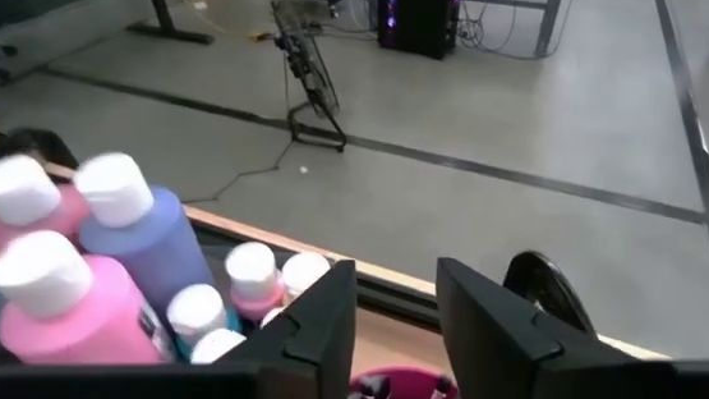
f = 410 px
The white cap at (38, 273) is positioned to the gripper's left.
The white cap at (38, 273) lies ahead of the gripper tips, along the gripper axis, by 4 centimetres.
